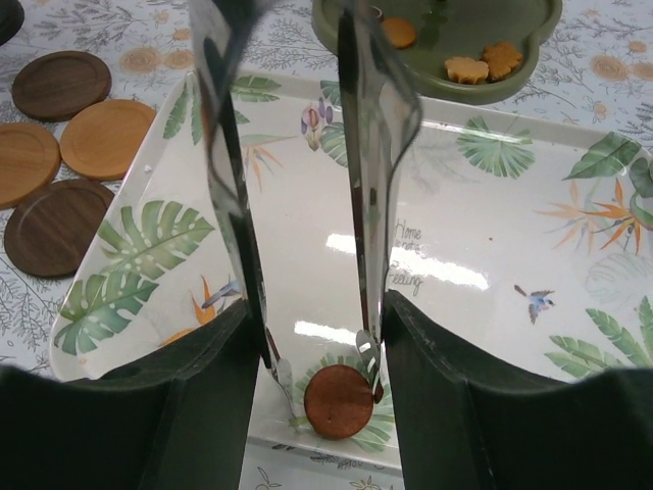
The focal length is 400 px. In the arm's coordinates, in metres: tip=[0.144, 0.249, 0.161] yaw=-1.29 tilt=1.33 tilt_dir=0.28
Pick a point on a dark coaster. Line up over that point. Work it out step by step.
Dark coaster: pixel (51, 229)
Going straight down, the gripper lands at: (323, 365)
Offset right in the image ≈ -0.218 m
Offset up in the image ≈ 0.104 m
Image right, in the arm's axes = (cos(yaw), sin(yaw)) = (cos(-1.29), sin(-1.29)) = (0.277, -0.961)
Image up, in the arm's axes = (-sin(yaw), cos(yaw)) = (0.961, 0.277)
Move = offset right × image right + offset up × image up = -0.218 × (0.277, -0.961) + 0.104 × (0.961, 0.277) = (0.040, 0.238) m
Goal = tip + move = (0.144, 0.249) + (0.040, 0.238) = (0.184, 0.487) m
Length of the move = √(0.040² + 0.238²) = 0.241 m
Lined up to begin with (within 0.02 m)? 0.241 ≥ 0.02, so no
